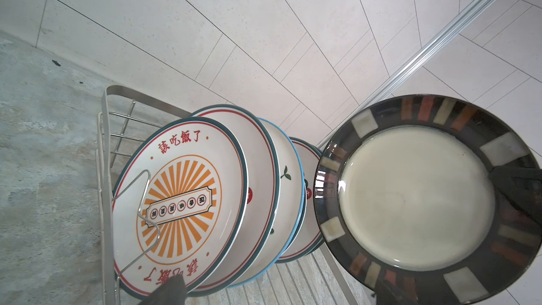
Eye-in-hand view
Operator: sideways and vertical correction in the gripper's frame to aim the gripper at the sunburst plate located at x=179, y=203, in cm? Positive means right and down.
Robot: -10.7, 4.1
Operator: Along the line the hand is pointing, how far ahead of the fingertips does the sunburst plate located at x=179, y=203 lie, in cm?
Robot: 12.2
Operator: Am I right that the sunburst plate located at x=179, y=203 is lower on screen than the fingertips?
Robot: no
